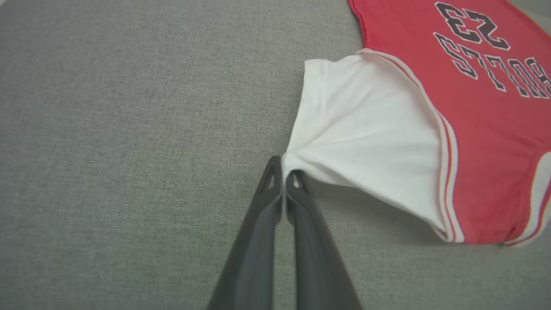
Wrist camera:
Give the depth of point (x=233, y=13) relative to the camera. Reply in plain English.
The distance between the camera and point (x=233, y=13) comes out to 195 mm.
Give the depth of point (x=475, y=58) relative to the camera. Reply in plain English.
The distance between the camera and point (x=475, y=58) comes out to 211 mm.
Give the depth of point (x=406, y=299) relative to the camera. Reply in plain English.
The distance between the camera and point (x=406, y=299) comes out to 127 mm.
